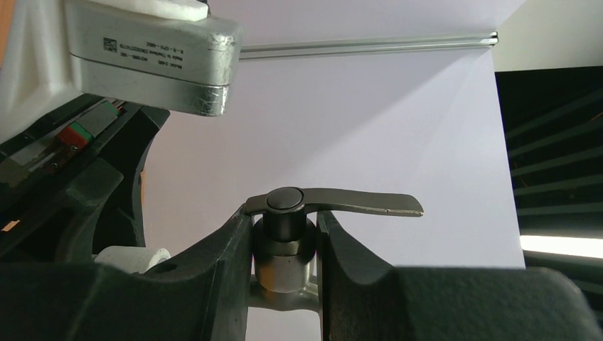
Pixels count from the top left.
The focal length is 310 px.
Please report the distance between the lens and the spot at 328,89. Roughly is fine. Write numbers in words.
eight hundred four millimetres
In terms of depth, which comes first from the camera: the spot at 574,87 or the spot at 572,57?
the spot at 572,57
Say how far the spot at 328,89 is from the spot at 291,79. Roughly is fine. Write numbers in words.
one hundred two millimetres
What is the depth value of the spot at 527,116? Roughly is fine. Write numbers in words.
one thousand nine hundred thirty-one millimetres
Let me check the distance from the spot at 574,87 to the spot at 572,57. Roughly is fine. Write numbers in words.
five hundred twenty-eight millimetres
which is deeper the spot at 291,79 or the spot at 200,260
the spot at 291,79
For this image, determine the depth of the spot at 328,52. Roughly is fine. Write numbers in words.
eight hundred nine millimetres
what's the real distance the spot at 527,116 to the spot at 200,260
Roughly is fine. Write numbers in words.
two thousand four hundred one millimetres
